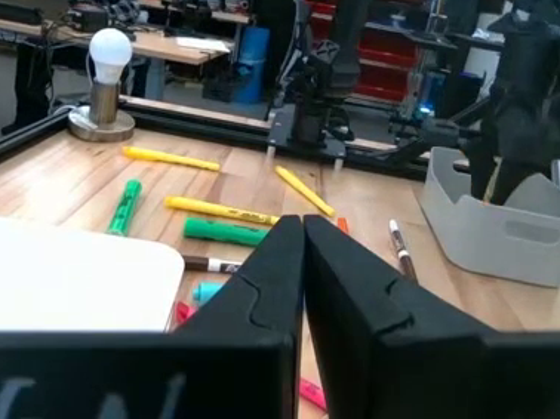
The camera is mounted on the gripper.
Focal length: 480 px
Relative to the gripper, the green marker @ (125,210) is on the left.
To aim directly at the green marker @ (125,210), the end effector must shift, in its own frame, down.
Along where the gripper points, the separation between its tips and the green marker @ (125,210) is 34.9 centimeters.
